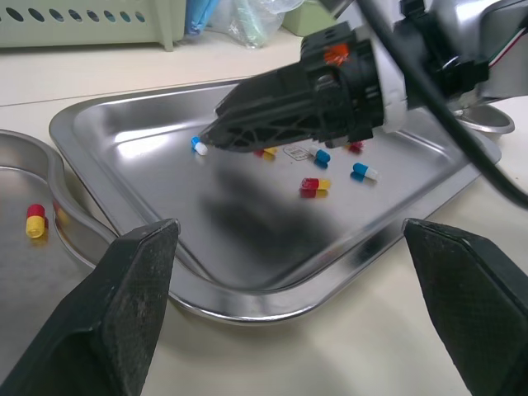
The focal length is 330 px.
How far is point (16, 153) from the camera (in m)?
0.172
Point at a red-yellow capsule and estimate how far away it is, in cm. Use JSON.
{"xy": [35, 219], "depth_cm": 14.7}
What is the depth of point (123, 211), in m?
0.144
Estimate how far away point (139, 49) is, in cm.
41.8
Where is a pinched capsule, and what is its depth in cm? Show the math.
Location: (308, 183)
Opposite edges: (301, 184), (331, 184)
Size in pixels = 331 - 301 = 30 px
Physical size ≈ 2.0 cm
Distance = focal length * physical size / size in pixels = 330 * 2.0 / 30 = 22.0 cm
